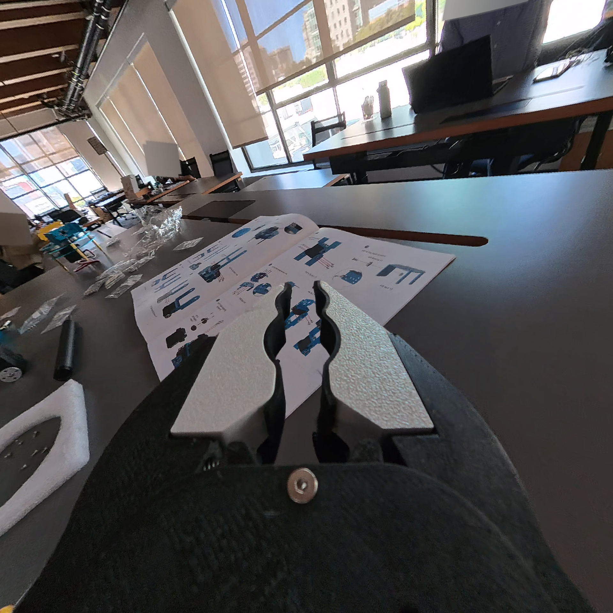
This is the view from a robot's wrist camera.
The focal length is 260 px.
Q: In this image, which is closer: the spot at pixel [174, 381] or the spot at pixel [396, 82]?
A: The spot at pixel [174, 381]
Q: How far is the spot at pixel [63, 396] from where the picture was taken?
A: About 10.2 in
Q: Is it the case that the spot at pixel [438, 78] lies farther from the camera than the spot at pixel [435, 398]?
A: Yes
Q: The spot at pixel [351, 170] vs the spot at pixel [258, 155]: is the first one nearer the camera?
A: Yes
